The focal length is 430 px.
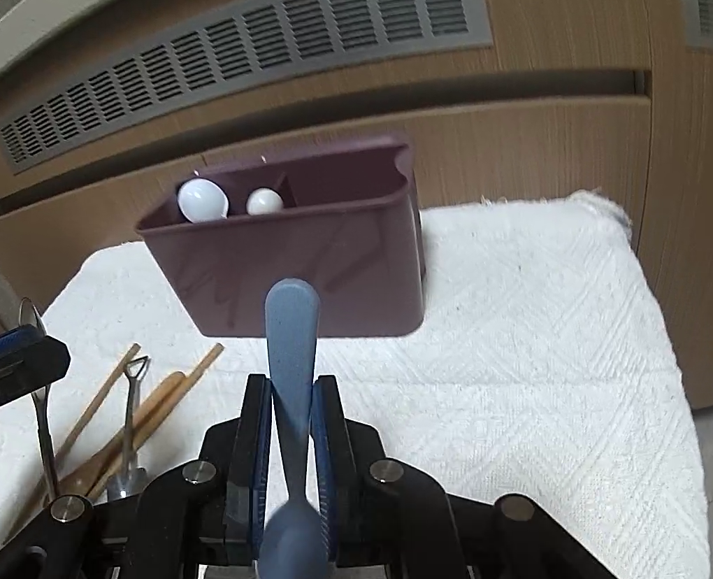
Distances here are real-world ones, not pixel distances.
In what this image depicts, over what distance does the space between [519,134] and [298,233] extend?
0.752 feet

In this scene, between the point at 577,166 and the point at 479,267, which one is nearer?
the point at 479,267

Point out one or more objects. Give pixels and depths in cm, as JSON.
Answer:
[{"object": "blue spoon", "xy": [291, 356], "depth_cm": 11.7}]

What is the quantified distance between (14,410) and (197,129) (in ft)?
1.084

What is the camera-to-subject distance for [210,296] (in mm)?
294

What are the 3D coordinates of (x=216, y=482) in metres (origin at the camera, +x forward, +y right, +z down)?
(0.074, -0.026, 0.038)

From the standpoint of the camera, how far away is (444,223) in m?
0.373

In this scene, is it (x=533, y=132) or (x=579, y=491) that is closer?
(x=579, y=491)

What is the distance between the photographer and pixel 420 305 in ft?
0.922

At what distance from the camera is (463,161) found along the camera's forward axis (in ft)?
1.210

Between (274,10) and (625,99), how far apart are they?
0.315 metres

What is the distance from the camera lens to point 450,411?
0.233 meters

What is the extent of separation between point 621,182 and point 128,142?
19.86 inches

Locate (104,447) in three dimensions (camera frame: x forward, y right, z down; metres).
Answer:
(0.244, -0.168, 0.112)

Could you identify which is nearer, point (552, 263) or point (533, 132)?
point (552, 263)

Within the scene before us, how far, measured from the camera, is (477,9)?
27.9 centimetres

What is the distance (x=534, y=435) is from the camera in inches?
8.20

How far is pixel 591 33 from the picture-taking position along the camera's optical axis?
0.891ft
